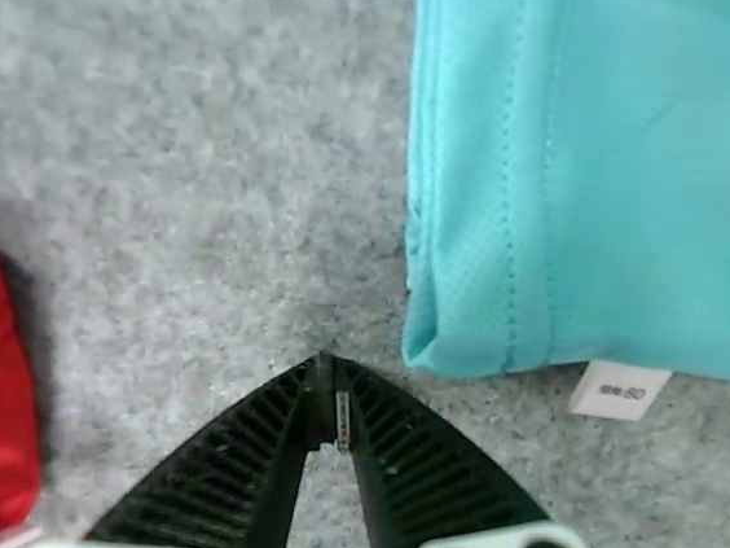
**What's the camera's distance to the small white tag near (620, 390)?
[1] 0.124 meters
[2] 0.258 meters**
1

**What's the camera's distance to pixel (338, 270)?
[1] 0.116 meters
[2] 0.062 meters
[3] 0.217 meters**
1

**What's the camera's distance to the teal shirt near (579, 167)?
[1] 0.049 meters
[2] 0.223 meters
[3] 0.104 meters**
3

